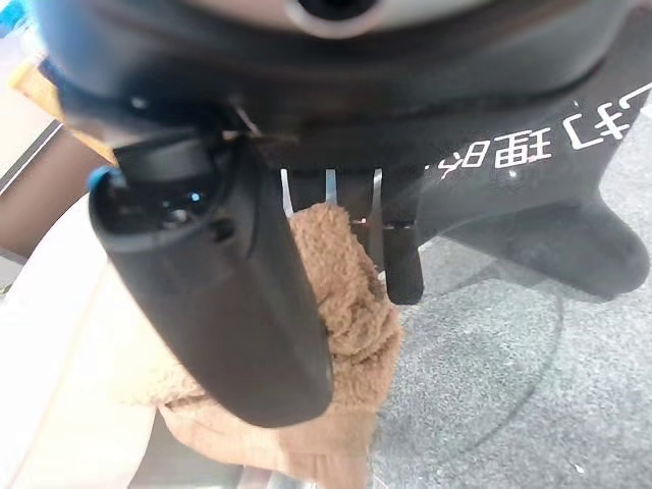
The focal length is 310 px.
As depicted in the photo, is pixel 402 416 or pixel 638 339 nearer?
pixel 638 339

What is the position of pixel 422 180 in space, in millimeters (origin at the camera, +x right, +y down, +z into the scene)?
(32, -24, 98)

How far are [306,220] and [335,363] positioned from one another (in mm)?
47

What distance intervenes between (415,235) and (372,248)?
1.6 centimetres

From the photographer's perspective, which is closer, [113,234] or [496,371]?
[113,234]

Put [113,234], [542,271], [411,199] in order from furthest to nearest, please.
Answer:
[542,271]
[411,199]
[113,234]

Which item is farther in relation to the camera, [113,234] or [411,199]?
[411,199]

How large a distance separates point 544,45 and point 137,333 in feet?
0.485

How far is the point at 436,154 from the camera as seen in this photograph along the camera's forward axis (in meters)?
0.070

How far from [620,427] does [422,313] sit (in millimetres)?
260

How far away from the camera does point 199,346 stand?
0.208 feet

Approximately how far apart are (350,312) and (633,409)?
1.399 feet

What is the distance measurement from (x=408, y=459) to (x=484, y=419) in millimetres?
117

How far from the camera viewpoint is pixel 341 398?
0.334 feet

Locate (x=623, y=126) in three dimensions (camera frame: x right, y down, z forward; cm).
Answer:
(14.3, -6.0, 14.2)

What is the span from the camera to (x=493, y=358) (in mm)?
420

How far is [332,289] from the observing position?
0.091 m

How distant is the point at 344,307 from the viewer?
9.1 centimetres

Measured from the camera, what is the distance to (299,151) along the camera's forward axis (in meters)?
0.066

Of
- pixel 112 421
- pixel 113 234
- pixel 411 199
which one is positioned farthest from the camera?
pixel 112 421

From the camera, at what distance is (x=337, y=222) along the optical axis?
0.096 meters

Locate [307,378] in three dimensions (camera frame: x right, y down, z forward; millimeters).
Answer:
(-4, 32, 79)

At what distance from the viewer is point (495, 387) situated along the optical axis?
40.1 cm
